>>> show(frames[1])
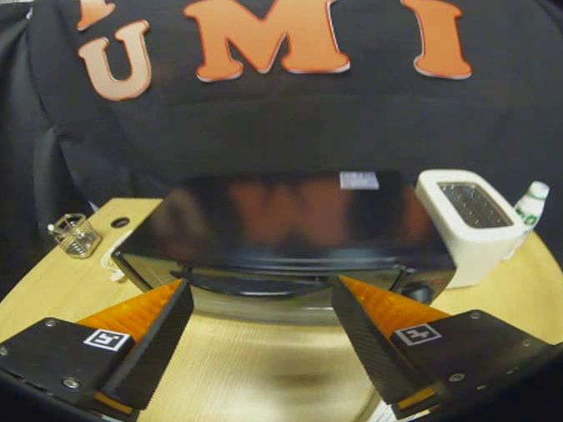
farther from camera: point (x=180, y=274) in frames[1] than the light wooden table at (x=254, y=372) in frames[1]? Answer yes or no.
No.

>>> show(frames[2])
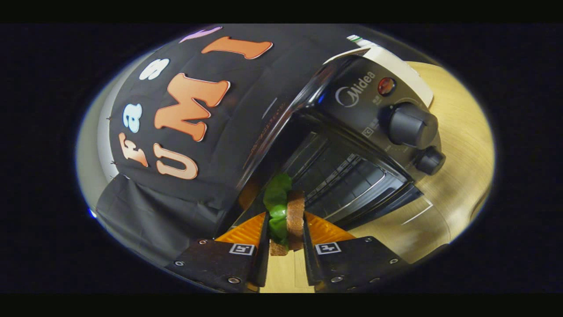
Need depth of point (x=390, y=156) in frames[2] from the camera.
About 10.2 centimetres.

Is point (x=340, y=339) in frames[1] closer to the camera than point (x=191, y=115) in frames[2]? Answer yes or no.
Yes.

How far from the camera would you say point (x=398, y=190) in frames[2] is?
About 13.7 centimetres.

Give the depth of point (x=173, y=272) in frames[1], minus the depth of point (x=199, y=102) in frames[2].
-13.1 centimetres.

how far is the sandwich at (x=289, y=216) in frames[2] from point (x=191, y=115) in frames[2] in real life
About 55.3 centimetres.

